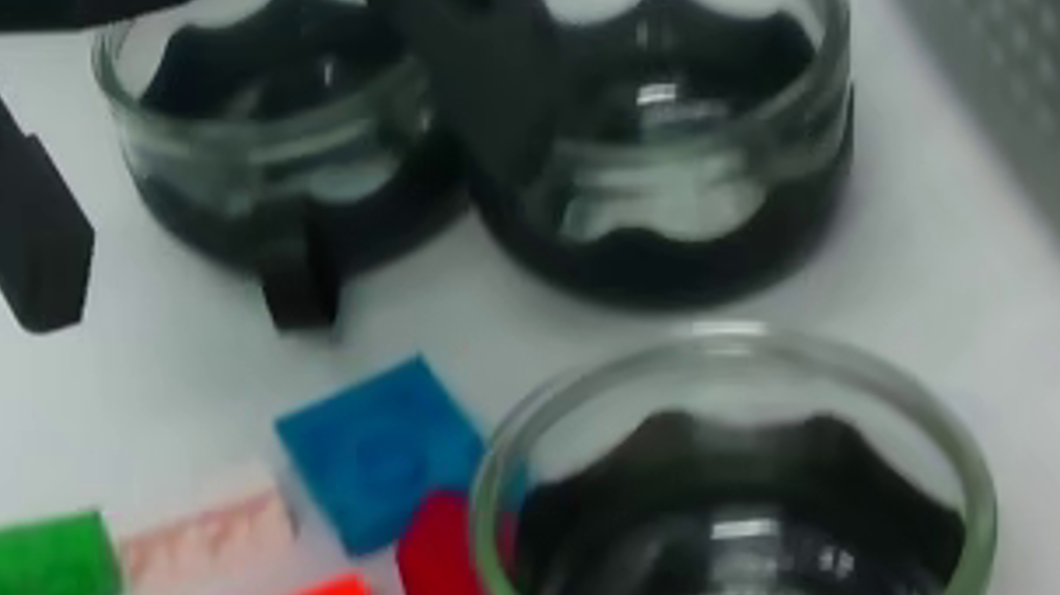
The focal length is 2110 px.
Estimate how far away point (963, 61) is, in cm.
41.0
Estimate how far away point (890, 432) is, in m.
0.330
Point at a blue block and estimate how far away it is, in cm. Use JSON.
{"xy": [390, 439], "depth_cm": 38.5}
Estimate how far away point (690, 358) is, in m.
0.341
